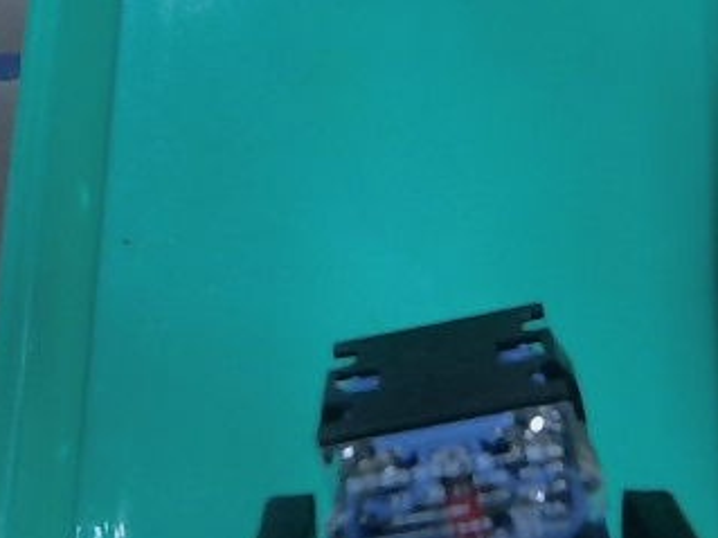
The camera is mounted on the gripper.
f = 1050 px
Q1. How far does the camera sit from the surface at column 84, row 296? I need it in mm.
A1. 335

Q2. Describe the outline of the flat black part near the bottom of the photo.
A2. It is roughly rectangular, with notches cut into its sides.

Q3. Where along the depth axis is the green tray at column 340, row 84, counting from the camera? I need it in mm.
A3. 339

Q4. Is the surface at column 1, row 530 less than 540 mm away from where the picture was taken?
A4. Yes

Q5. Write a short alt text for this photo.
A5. Blurry electronic-looking component over a teal surface

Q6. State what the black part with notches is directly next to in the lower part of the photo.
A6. It is next to a shiny, blurry cluster of silver, blue and red parts.

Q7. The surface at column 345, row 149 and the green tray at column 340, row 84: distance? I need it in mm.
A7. 22

